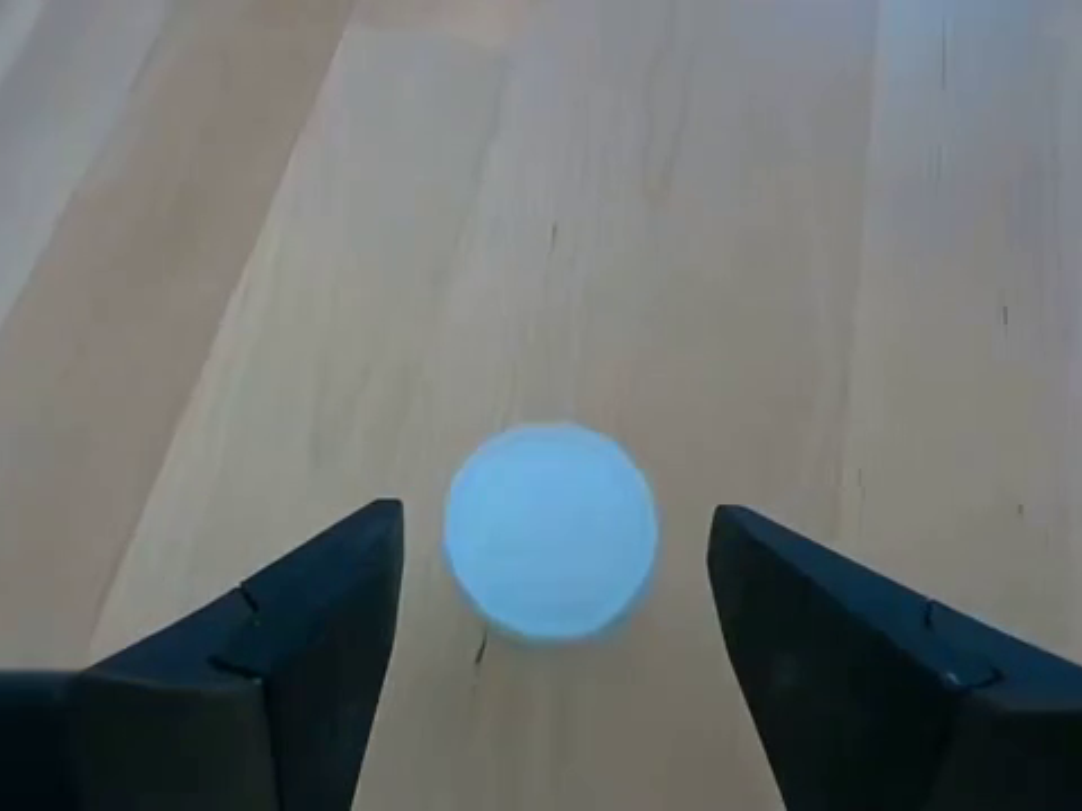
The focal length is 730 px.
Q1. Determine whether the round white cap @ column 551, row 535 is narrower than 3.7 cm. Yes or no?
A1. Yes.

